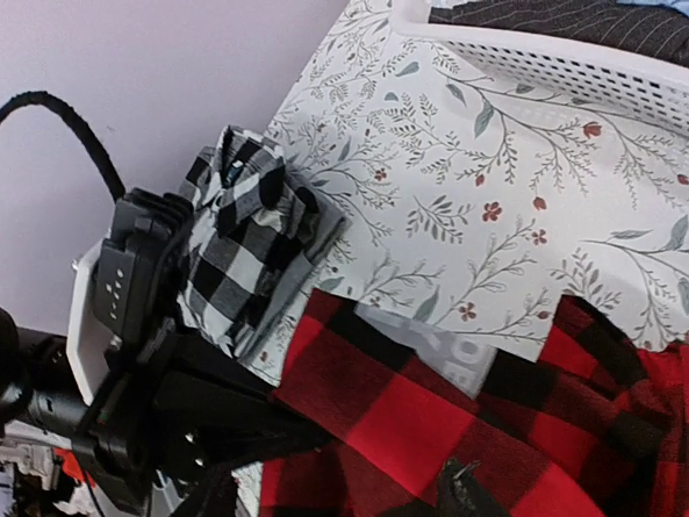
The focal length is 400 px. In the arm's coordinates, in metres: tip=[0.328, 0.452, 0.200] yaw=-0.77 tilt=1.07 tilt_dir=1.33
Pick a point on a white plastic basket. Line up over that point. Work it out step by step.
White plastic basket: pixel (593, 74)
Where the gripper would land: (531, 440)
Gap right in the image ~ 0.111 m
Gap up in the image ~ 0.193 m
Image right, in the arm's axes = (cos(yaw), sin(yaw)) = (cos(-0.77), sin(-0.77)) = (0.718, -0.696)
Image up, in the arm's axes = (-sin(yaw), cos(yaw)) = (0.696, 0.718)
Move = gap right * image right + gap up * image up = 0.111 * (0.718, -0.696) + 0.193 * (0.696, 0.718) = (0.214, 0.061) m
Target = tip + move = (0.328, 0.452) + (0.214, 0.061) = (0.542, 0.513) m
Length of the move = sqrt(0.214**2 + 0.061**2) = 0.223 m
Already lined up (within 0.02 m)? 0.223 >= 0.02, so no
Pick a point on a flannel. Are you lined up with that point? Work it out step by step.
Flannel: pixel (573, 456)
Where the gripper would land: (531, 440)
Gap right in the image ~ 0.038 m
Gap up in the image ~ -0.009 m
Image right, in the arm's axes = (cos(yaw), sin(yaw)) = (cos(-0.77), sin(-0.77)) = (0.718, -0.696)
Image up, in the arm's axes = (-sin(yaw), cos(yaw)) = (0.696, 0.718)
Move = gap right * image right + gap up * image up = 0.038 * (0.718, -0.696) + (-0.009) * (0.696, 0.718) = (0.021, -0.033) m
Target = tip + move = (0.328, 0.452) + (0.021, -0.033) = (0.349, 0.419) m
Length of the move = sqrt(0.021**2 + (-0.033)**2) = 0.039 m
Lined up (within 0.02 m)? 0.039 >= 0.02, so no
